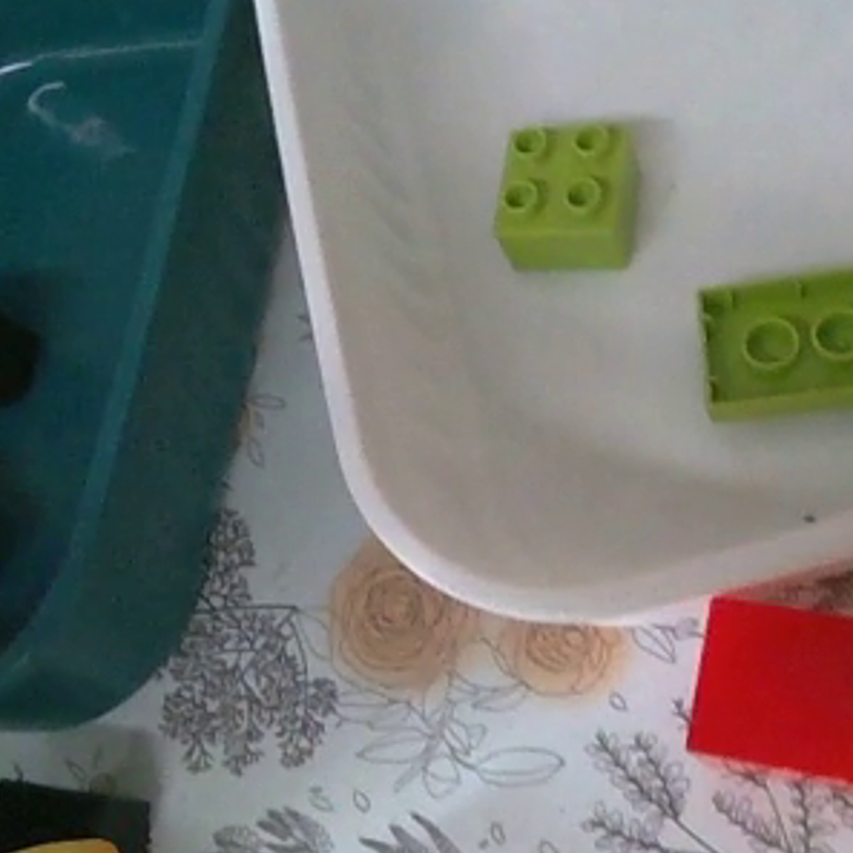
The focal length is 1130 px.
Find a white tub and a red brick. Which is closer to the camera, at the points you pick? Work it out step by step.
White tub: pixel (817, 10), depth ≈ 30.2 cm
Red brick: pixel (808, 690), depth ≈ 21.6 cm
Depths: 21.6 < 30.2
Closer to the camera: red brick
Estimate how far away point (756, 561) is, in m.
0.193
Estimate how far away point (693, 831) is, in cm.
24.3
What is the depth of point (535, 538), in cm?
27.2
